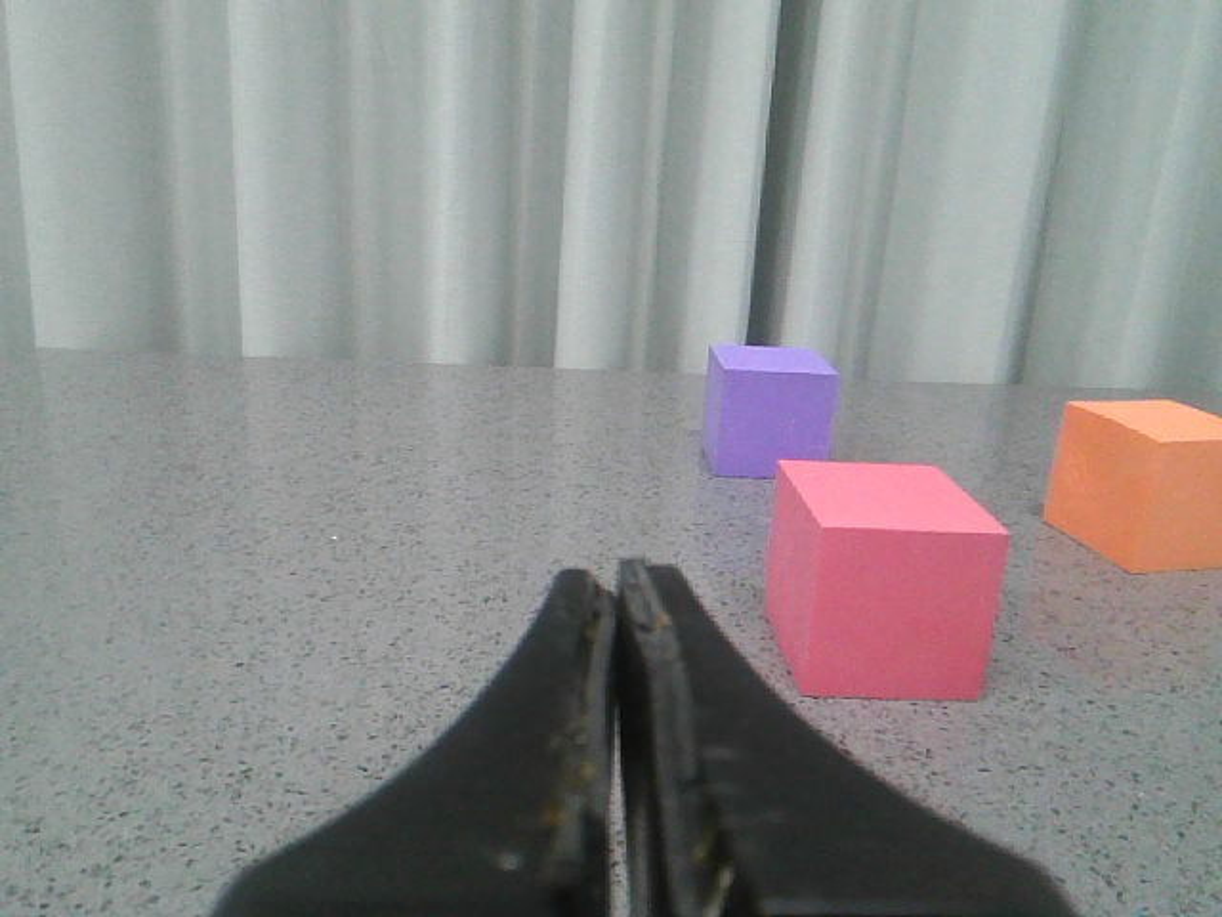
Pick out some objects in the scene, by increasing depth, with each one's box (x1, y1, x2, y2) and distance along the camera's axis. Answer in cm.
- pink cube: [768, 460, 1008, 699], 29.6 cm
- orange cube: [1044, 399, 1222, 573], 41.2 cm
- purple cube: [705, 344, 840, 478], 49.4 cm

